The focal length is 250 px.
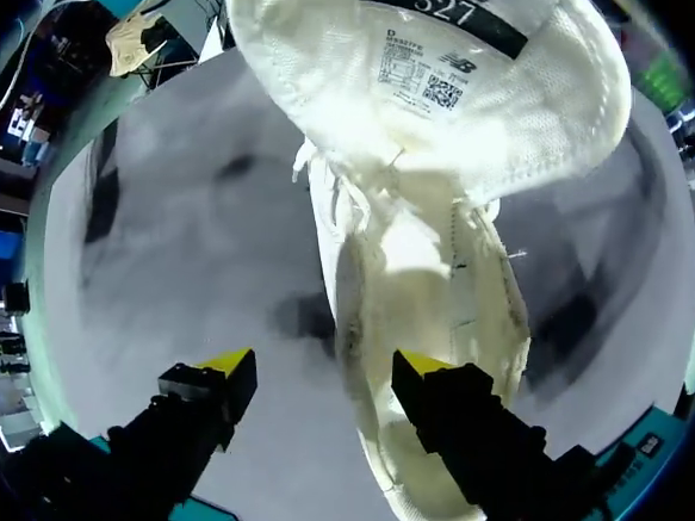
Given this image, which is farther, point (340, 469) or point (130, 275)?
point (130, 275)

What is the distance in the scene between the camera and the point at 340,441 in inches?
6.82

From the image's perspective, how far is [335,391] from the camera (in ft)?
0.580

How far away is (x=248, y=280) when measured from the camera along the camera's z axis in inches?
7.49

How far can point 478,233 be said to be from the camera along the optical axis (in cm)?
16.1

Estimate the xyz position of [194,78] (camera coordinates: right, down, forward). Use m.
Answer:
(-0.196, -0.240, 0.220)

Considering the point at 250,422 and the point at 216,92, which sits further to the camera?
the point at 216,92

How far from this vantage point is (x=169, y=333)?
19.8cm

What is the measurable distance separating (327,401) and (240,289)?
114 millimetres

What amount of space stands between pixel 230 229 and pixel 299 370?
0.128 m

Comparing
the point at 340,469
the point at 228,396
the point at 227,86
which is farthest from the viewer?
the point at 227,86

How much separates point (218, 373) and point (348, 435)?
155 mm

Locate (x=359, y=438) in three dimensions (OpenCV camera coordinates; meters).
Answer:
(0.012, 0.147, 0.171)

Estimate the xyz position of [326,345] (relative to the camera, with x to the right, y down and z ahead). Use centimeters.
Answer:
(-1.6, 6.3, 18.0)

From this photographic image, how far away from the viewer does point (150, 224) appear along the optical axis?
0.209m

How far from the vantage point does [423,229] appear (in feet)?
0.528

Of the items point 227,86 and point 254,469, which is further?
point 227,86

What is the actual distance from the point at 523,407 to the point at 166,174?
42.1 centimetres

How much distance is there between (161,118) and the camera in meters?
0.221

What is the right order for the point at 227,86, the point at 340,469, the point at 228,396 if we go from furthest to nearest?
the point at 227,86 > the point at 340,469 > the point at 228,396

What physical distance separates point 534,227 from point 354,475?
0.266 m

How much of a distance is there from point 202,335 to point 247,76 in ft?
0.890

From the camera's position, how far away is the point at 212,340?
192mm
